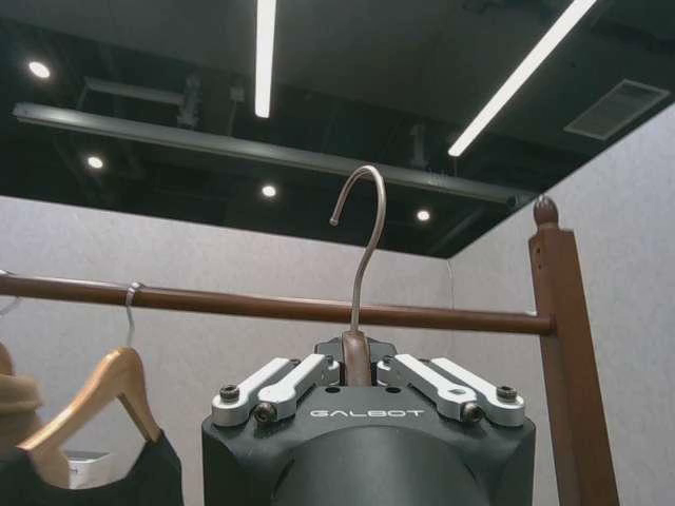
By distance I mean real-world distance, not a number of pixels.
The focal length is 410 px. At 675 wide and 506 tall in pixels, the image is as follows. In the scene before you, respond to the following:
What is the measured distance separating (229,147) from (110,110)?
1481 mm

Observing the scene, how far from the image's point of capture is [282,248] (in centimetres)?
226.6

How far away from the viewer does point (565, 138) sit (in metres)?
3.73

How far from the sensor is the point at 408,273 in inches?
93.84

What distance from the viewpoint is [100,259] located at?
2.00 m

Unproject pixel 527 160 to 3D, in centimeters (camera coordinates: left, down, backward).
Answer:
(-207.2, -99.7, -432.2)

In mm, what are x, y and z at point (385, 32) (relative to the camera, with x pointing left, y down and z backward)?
(-377, -1557, -2857)

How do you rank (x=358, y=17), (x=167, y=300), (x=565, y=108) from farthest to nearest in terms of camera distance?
(x=565, y=108), (x=358, y=17), (x=167, y=300)

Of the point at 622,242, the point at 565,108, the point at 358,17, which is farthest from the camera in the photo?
the point at 565,108

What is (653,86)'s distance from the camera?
3.13 meters

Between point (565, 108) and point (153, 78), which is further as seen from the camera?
point (153, 78)

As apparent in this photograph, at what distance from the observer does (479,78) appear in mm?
3165

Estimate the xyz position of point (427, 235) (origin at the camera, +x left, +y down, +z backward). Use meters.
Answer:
(-1.410, -0.287, -6.051)

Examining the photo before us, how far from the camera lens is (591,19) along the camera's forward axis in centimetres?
270.1

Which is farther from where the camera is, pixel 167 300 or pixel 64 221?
pixel 64 221

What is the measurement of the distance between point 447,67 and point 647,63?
1415 mm

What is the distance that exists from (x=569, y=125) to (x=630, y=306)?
293.9 centimetres

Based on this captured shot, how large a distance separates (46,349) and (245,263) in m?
0.99

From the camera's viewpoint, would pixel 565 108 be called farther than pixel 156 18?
Yes

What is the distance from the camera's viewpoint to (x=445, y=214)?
5.51 m

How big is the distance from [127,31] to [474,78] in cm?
260.9

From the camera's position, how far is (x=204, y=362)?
2.04 metres

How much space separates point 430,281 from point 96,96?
3842 mm
